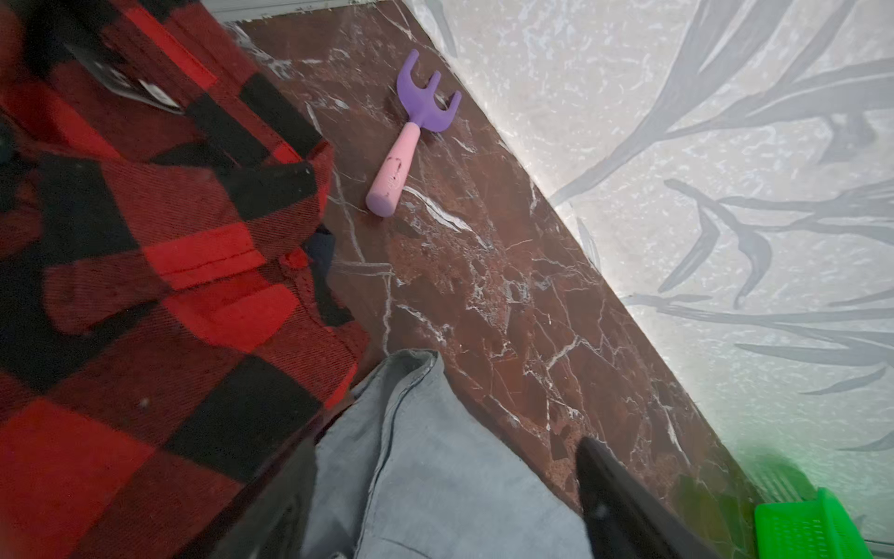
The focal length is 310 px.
Which side of the fingers is the red-and-black plaid shirt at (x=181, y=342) on, and how far over? Report lengths in centimeters. -> left: 9.8
The pink handle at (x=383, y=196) within 13 centimetres of the fingers' ends? -> No.
How far back from the lens is the red-and-black plaid shirt? Report lengths in centimeters. Number only. -> 11.8
